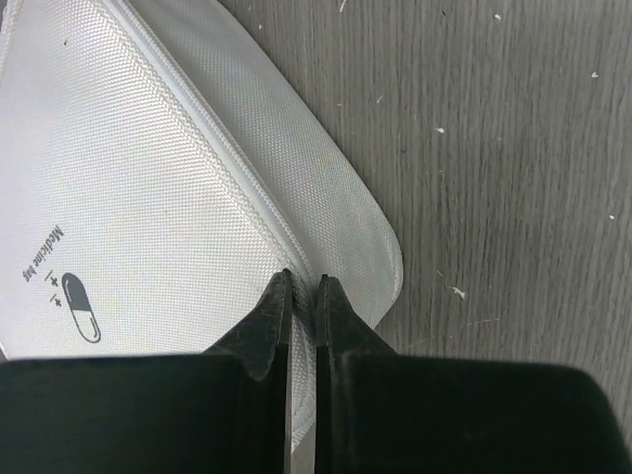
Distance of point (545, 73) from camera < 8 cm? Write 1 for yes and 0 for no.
0

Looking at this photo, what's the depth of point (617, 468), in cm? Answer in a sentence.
The z-distance from the camera to point (617, 468) is 3.0 cm.

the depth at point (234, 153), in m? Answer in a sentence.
The distance between the lens and point (234, 153) is 0.154 m.

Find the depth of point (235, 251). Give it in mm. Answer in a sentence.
From where the picture was taken, point (235, 251) is about 155 mm away.

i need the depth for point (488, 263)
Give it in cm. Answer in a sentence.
Point (488, 263) lies at roughly 20.0 cm from the camera.

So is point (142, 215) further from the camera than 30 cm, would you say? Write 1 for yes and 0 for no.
0

